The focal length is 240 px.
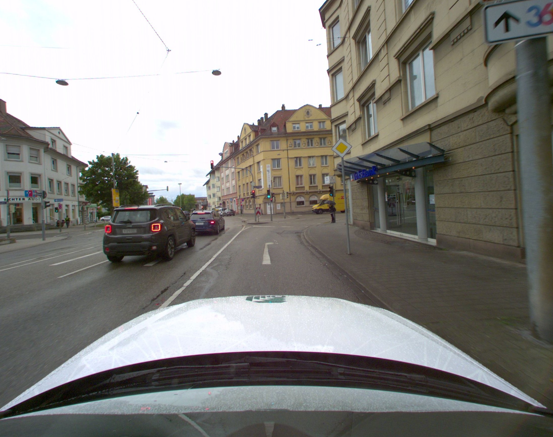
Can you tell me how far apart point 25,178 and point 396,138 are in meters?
39.0

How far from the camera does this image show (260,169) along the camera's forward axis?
147ft

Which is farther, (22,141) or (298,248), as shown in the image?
(22,141)

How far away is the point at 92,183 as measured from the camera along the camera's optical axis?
32302 millimetres

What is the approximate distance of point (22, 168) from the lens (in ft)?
88.8

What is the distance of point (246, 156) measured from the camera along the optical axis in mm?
50323

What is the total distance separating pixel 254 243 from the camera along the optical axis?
1007 cm

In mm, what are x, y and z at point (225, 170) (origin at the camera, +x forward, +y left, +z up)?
(65179, 13947, 12875)

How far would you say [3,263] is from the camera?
8.14 m

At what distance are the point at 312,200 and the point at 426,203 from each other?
41.8m

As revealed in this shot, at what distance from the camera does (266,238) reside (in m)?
11.3

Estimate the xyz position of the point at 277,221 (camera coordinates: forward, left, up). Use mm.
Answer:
(22878, -52, -236)

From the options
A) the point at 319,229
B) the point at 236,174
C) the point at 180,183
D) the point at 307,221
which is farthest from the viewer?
the point at 180,183

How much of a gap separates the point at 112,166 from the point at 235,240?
32832 mm

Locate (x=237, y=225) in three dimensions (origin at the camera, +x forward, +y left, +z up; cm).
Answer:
(1966, 322, -55)

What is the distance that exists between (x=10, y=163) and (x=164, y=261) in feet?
114

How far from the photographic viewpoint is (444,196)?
7.21m

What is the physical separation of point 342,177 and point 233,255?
35.4ft

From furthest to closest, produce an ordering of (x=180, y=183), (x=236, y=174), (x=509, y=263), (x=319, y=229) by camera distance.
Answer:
(x=180, y=183) → (x=236, y=174) → (x=319, y=229) → (x=509, y=263)

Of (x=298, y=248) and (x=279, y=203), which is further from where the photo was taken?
(x=279, y=203)

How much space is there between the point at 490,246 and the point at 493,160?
1920 millimetres

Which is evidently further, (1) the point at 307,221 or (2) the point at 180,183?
(2) the point at 180,183

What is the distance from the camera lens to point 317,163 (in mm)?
42582
